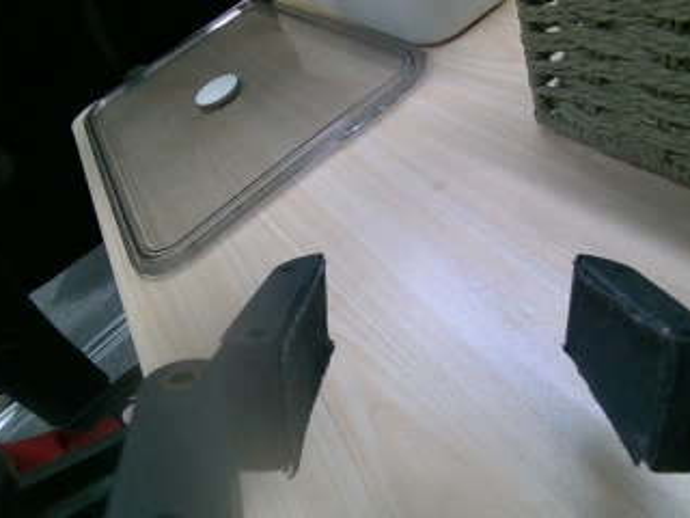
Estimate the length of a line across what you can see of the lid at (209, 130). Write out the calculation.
Physical size ≈ 20.3 cm
Endpoints: (112, 205), (347, 26)
Apparent size = sqrt((347 - 112)^2 + (205 - 26)^2) = 295 px
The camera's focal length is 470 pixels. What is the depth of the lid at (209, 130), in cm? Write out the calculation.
Distance = focal length * physical size / apparent size = 470 * 20.3 / 295 = 32.3 cm
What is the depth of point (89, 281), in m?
1.449
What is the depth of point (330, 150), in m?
0.256
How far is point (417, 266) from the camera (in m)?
0.185
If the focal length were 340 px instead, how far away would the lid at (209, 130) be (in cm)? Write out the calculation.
Distance = focal length * physical size / apparent size = 340 * 20.3 / 295 = 23.4 cm
